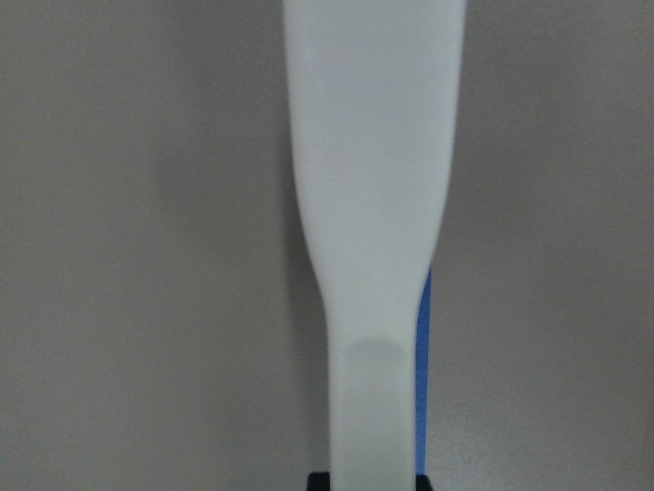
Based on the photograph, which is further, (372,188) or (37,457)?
(37,457)

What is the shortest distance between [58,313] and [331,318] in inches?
7.45

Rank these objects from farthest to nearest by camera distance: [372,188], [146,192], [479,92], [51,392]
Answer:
[51,392]
[146,192]
[479,92]
[372,188]

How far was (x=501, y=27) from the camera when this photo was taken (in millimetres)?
221

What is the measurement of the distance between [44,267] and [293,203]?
145 mm

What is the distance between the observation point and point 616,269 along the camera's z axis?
9.30 inches

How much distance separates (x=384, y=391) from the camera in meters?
0.152

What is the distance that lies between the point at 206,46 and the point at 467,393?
22.5 centimetres

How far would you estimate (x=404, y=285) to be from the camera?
15.4cm

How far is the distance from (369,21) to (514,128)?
4.58 inches

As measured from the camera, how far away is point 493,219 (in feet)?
0.778

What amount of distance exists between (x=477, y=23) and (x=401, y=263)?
13.7cm

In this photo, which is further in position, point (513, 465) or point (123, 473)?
point (123, 473)

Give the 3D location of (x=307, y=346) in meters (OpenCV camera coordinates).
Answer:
(-0.012, 0.056, 0.258)

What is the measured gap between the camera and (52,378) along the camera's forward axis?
27.5 centimetres

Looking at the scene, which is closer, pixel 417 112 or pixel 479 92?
pixel 417 112

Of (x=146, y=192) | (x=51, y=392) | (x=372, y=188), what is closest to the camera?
(x=372, y=188)

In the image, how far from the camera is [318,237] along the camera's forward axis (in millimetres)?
154

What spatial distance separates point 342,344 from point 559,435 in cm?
17.2

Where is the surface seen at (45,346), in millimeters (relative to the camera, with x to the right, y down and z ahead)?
(-162, 59, 271)

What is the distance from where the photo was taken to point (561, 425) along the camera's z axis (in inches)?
9.99

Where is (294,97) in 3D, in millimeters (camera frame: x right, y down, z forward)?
(-11, -48, 157)

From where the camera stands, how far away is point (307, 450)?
269mm
